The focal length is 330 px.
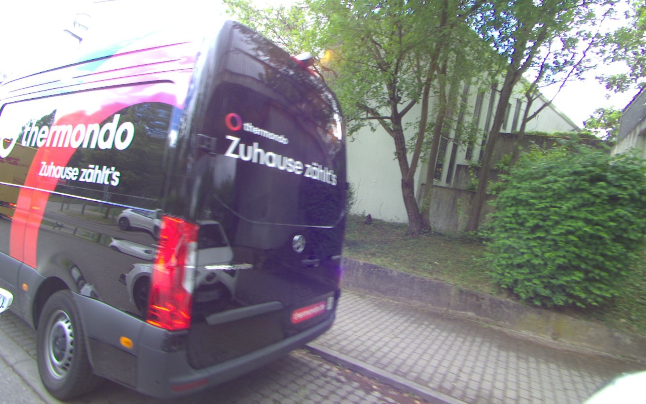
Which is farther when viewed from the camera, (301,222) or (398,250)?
(398,250)

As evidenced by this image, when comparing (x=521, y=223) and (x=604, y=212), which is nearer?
(x=604, y=212)

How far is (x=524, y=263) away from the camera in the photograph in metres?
5.13

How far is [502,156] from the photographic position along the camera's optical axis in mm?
12163

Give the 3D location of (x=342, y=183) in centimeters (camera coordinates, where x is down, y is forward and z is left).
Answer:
(-25, 309, -16)

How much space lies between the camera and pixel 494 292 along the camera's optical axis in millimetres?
5604

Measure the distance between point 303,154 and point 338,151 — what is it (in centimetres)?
69

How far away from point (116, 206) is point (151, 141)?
436mm

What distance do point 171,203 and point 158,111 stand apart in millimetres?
707

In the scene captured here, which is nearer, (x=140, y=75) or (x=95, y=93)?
(x=140, y=75)

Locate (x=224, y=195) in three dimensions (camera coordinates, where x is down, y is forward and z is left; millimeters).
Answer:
(-89, 1905, 573)

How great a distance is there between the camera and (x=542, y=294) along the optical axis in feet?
16.8

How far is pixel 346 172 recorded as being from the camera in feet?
10.6

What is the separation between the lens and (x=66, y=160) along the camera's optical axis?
7.98ft

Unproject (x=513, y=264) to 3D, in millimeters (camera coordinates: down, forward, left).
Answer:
(816, 5313, -3029)

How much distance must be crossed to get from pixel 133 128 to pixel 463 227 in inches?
344

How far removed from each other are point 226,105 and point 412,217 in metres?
7.12

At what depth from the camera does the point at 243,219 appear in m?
1.95

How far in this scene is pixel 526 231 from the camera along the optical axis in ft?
16.8

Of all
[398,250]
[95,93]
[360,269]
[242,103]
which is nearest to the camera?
[242,103]

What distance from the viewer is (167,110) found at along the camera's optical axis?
191 cm

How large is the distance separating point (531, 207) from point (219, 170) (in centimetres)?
493

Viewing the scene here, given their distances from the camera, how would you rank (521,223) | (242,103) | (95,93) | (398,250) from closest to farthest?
(242,103), (95,93), (521,223), (398,250)
